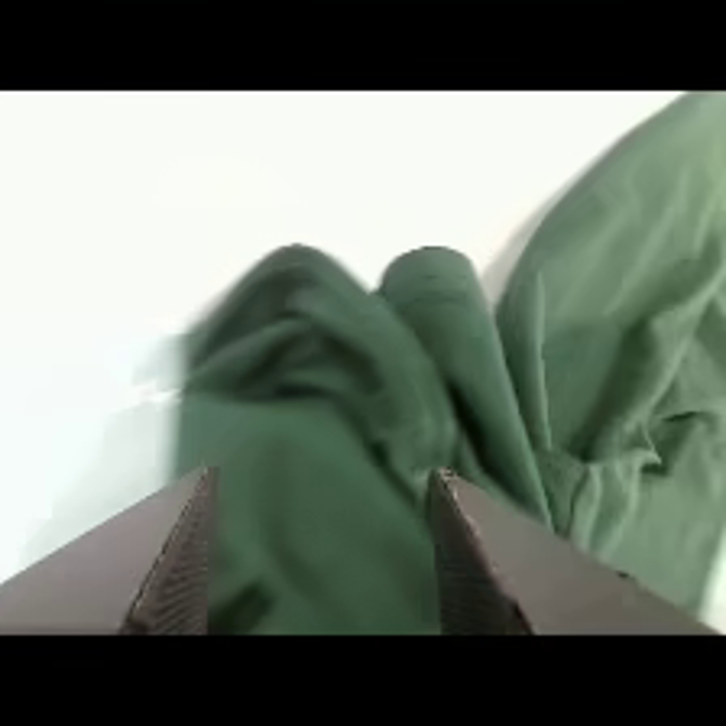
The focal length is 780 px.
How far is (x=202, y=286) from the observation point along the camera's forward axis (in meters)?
0.25

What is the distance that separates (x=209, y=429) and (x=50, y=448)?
0.05 m

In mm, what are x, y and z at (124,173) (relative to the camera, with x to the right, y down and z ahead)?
(-61, -58, 223)

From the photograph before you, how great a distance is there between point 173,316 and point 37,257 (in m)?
0.05

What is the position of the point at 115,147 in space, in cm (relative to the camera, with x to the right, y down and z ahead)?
(-6.3, -6.4, 21.9)

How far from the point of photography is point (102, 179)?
21.9 cm

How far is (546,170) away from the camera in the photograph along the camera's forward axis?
340 mm

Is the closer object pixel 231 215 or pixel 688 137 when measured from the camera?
pixel 231 215

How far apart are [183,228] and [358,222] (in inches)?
2.77

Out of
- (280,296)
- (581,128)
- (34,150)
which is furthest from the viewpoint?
(581,128)

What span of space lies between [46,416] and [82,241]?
0.05m

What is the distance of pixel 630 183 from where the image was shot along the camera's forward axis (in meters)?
0.36

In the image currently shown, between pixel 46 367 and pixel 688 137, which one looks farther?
pixel 688 137

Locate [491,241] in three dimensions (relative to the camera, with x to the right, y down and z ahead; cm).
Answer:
(6.5, -5.7, 33.0)

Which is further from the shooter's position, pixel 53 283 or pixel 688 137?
pixel 688 137

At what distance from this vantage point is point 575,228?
1.148 feet

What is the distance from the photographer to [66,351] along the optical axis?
22.6cm

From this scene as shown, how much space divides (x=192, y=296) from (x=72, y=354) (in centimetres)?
4.2

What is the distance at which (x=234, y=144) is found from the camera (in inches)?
9.54

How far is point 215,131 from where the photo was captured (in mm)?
237

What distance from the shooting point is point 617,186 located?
0.36 metres

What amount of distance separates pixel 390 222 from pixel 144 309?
0.10 metres

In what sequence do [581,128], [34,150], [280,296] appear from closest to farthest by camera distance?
1. [34,150]
2. [280,296]
3. [581,128]
